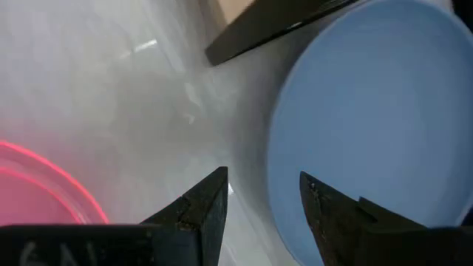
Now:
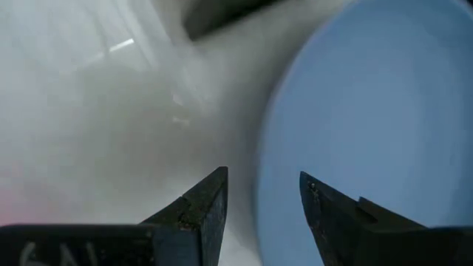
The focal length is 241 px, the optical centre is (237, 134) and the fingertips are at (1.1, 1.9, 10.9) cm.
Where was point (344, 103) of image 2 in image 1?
[340, 102]
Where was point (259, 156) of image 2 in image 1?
[266, 152]
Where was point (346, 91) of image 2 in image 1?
[342, 93]
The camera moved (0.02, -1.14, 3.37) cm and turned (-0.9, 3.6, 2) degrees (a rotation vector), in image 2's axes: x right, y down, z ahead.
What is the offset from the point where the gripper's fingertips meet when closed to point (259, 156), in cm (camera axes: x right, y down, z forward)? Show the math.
Match in image 1: (266, 152)
Lens distortion: small
Corrected for the turn = (266, 152) rotated by (0.9, -3.6, -2) degrees = (251, 147)
Disparity in y = 147 - 156 = -9 px, too small to triangulate
Depth by eye ~ 13.5 cm
Right of the camera = (x - centre x) * depth / focal length = (259 - 237) * 13.5 / 241 = 1.2 cm
Down from the camera = (y - centre y) * depth / focal length = (156 - 134) * 13.5 / 241 = 1.2 cm
Offset = (right, down, depth) - fingertips = (1.2, 1.2, 13.5) - (1.1, 1.9, 10.9) = (0.1, -0.7, 2.6) cm
Between the fingers? no
